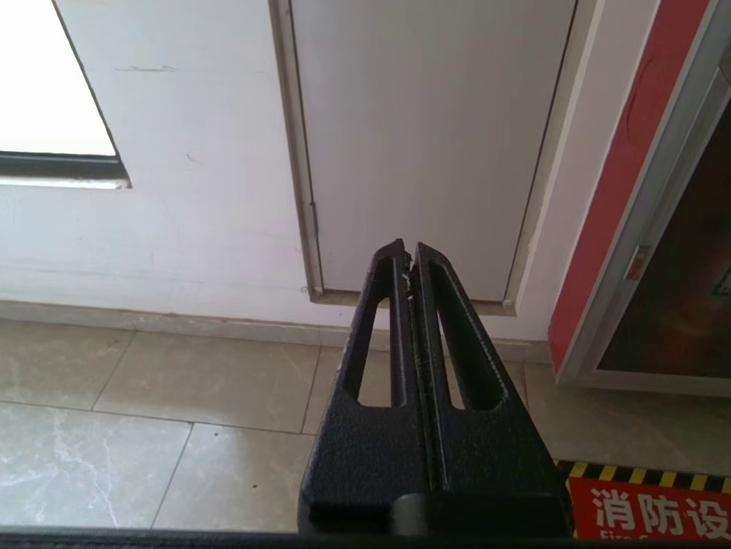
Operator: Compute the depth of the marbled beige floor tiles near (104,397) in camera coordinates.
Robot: As far as I can tell, the marbled beige floor tiles near (104,397) are 1398 millimeters from the camera.
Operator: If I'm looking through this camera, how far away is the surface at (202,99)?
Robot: From the viewpoint of this photo, the surface at (202,99) is 1015 millimeters away.
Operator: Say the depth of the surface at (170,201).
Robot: The photo places the surface at (170,201) at a depth of 1209 millimeters.
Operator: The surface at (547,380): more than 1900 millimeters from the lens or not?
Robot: nope
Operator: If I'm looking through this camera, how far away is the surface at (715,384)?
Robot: The distance from the camera to the surface at (715,384) is 1153 millimeters.
